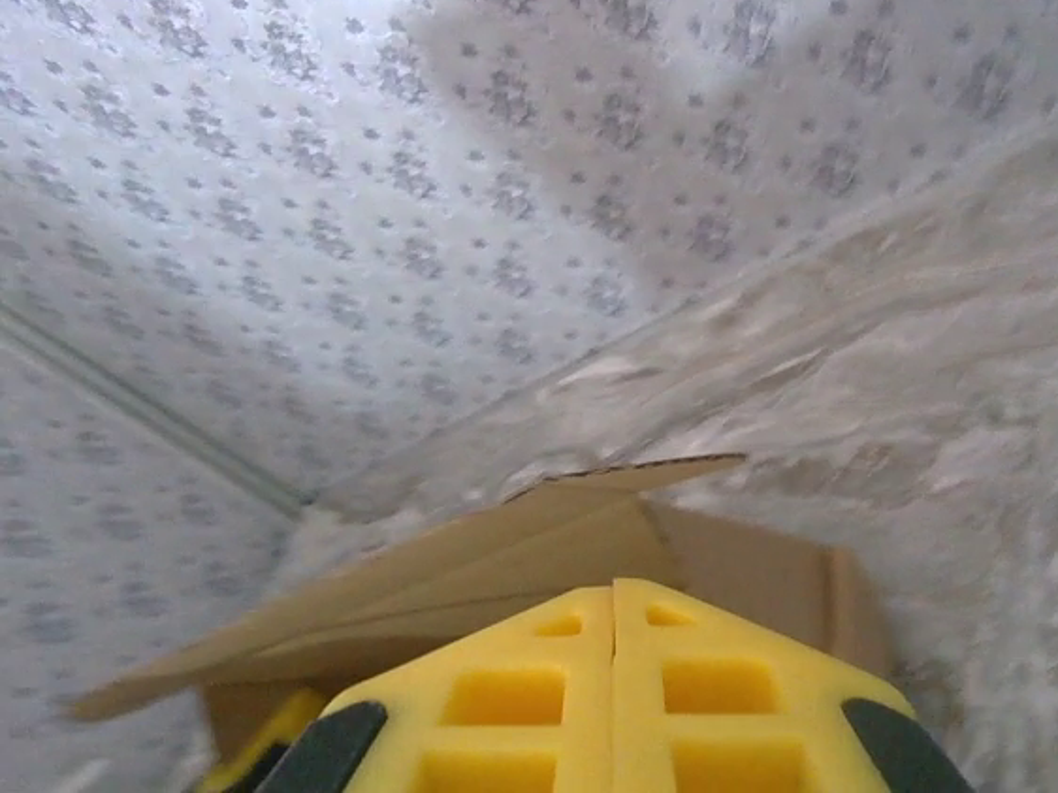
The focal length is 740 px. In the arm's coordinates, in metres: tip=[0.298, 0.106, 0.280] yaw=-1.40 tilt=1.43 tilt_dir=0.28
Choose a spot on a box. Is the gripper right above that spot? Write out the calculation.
Box: at (471, 558)
Going straight down, the gripper lands: below the image
Gap right in the image: about -0.103 m
Gap up in the image: about 0.097 m
Image right, in the arm's axes = (cos(yaw), sin(yaw)) = (cos(-1.40), sin(-1.40)) = (0.170, -0.985)
Image up, in the arm's axes = (-sin(yaw), cos(yaw)) = (0.985, 0.170)
Move = gap right * image right + gap up * image up = -0.103 * (0.170, -0.985) + 0.097 * (0.985, 0.170) = (0.078, 0.118) m
Target = tip + move = (0.298, 0.106) + (0.078, 0.118) = (0.376, 0.224) m
Distance to move = sqrt(0.078^2 + 0.118^2) = 0.141 m
Lined up (within 0.02 m)? 0.141 >= 0.02, so no
